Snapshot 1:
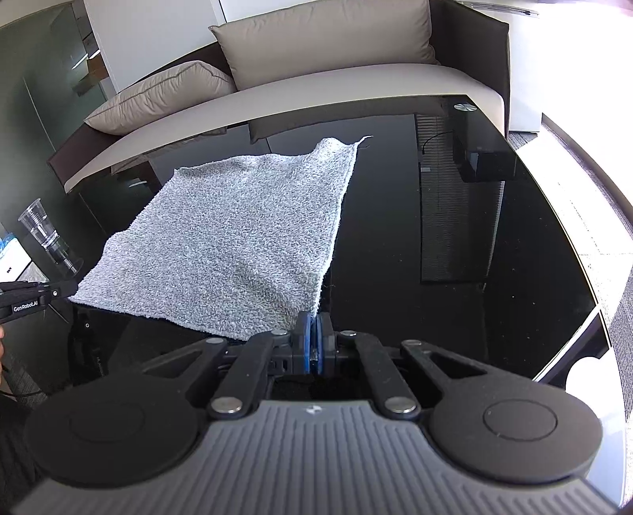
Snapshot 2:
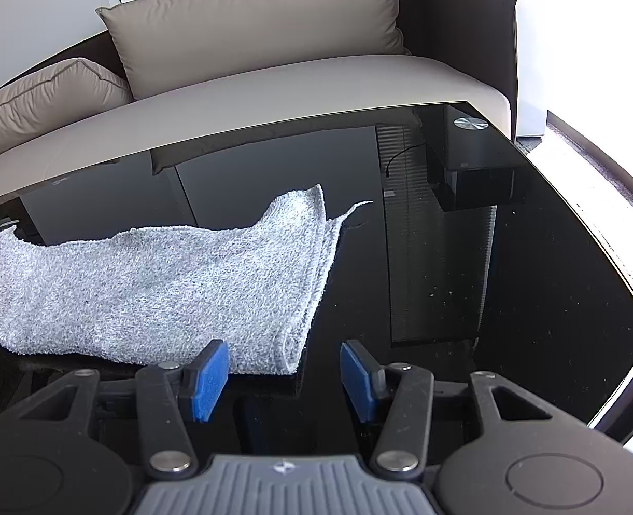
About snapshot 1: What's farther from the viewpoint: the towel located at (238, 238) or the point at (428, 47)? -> the point at (428, 47)
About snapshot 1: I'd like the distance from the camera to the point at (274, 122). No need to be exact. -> 50 cm
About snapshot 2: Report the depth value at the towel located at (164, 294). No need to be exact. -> 22 cm
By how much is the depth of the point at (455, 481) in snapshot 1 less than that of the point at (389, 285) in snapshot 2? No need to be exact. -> 17 cm
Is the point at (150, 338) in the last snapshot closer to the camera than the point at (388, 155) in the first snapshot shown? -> yes
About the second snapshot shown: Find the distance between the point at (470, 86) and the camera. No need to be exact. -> 66 cm
